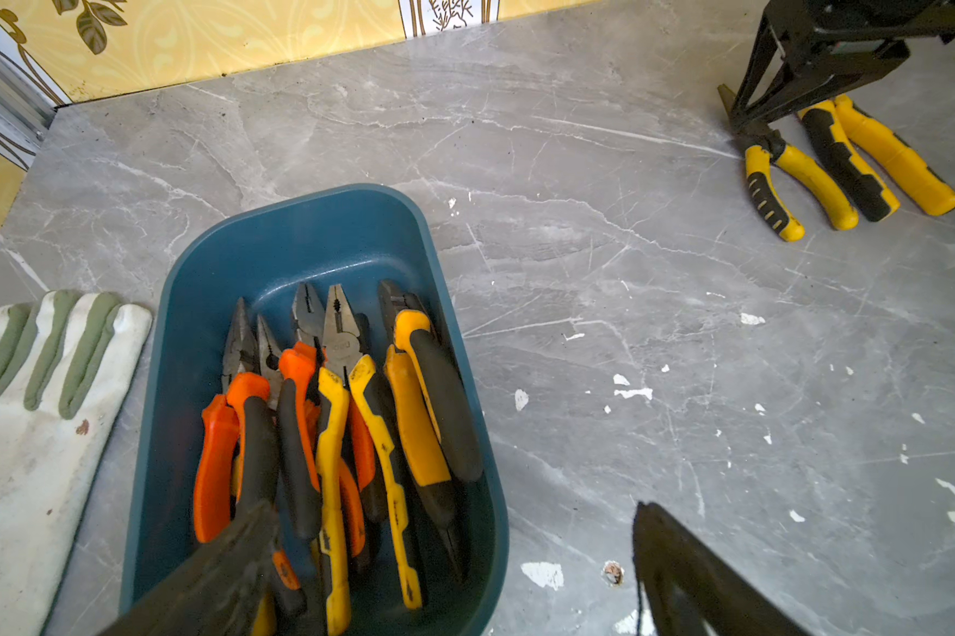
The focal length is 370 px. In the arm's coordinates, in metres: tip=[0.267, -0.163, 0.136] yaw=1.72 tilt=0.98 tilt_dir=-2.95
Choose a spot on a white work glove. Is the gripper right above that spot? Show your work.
White work glove: pixel (19, 433)
Where the gripper would land: (462, 525)
Offset right in the image ≈ -0.300 m
Offset up in the image ≈ 0.051 m
Image right, in the arm's axes = (cos(yaw), sin(yaw)) = (cos(1.72), sin(1.72)) = (-0.149, 0.989)
Image up, in the arm's axes = (-sin(yaw), cos(yaw)) = (-0.989, -0.149)
Move = offset right × image right + offset up × image up = -0.300 × (-0.149, 0.989) + 0.051 × (-0.989, -0.149) = (-0.006, -0.304) m
Goal = tip + move = (0.267, -0.163) + (-0.006, -0.304) = (0.261, -0.467) m
Length of the move = √((-0.006)² + (-0.304)²) = 0.304 m
Lined up (within 0.02 m)? 0.304 ≥ 0.02, so no
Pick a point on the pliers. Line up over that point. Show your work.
Pliers: pixel (762, 143)
Where the gripper would land: (462, 525)
Offset right in the image ≈ 0.248 m
Offset up in the image ≈ 0.255 m
Image right, in the arm's axes = (cos(yaw), sin(yaw)) = (cos(1.72), sin(1.72)) = (-0.149, 0.989)
Image up, in the arm's axes = (-sin(yaw), cos(yaw)) = (-0.989, -0.149)
Move = offset right × image right + offset up × image up = 0.248 × (-0.149, 0.989) + 0.255 × (-0.989, -0.149) = (-0.289, 0.207) m
Goal = tip + move = (0.267, -0.163) + (-0.289, 0.207) = (-0.022, 0.044) m
Length of the move = √((-0.289)² + 0.207²) = 0.355 m
Lined up before the move (within 0.02 m)? 0.355 ≥ 0.02, so no
